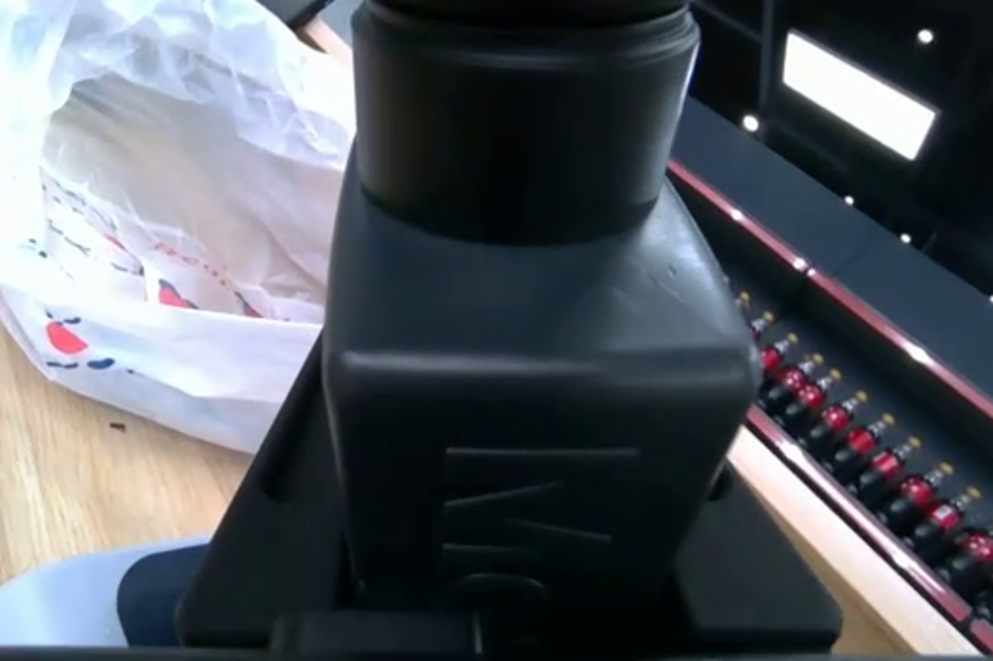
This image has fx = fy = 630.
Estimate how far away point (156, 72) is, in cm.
39.5
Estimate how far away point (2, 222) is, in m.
0.245
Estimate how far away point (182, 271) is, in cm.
35.5
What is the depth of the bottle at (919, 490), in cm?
156.7
